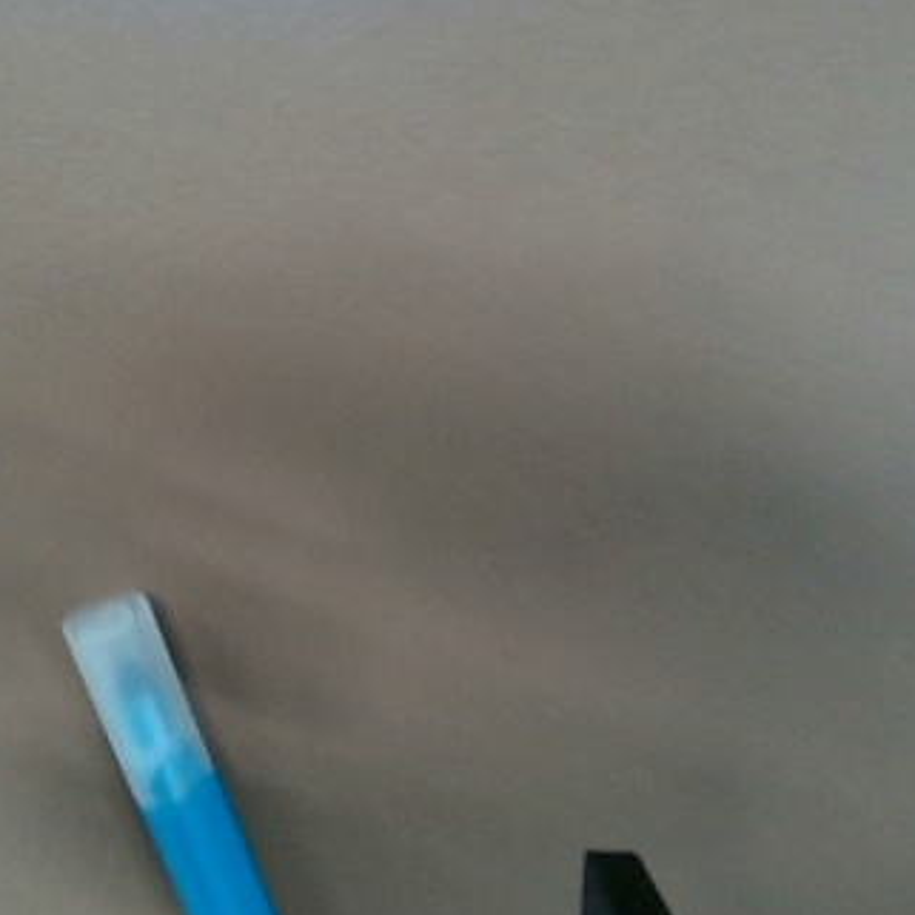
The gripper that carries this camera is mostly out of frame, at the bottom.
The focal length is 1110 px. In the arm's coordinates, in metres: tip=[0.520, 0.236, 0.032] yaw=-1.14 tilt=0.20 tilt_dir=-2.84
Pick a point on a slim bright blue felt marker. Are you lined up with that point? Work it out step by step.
Slim bright blue felt marker: at (209, 873)
Where the gripper would land: (286, 737)
Offset right in the picture ≈ -0.014 m
Offset up in the picture ≈ -0.024 m
Picture right, in the arm's axes = (cos(yaw), sin(yaw)) = (cos(-1.14), sin(-1.14)) = (0.418, -0.909)
Picture up, in the arm's axes = (-sin(yaw), cos(yaw)) = (0.909, 0.418)
Move = offset right × picture right + offset up × picture up = -0.014 × (0.418, -0.909) + (-0.024) × (0.909, 0.418) = (-0.028, 0.003) m
Target = tip + move = (0.520, 0.236) + (-0.028, 0.003) = (0.492, 0.239) m
Distance to move = √((-0.028)² + 0.003²) = 0.028 m
Lined up (within 0.02 m)? 0.028 ≥ 0.02, so no
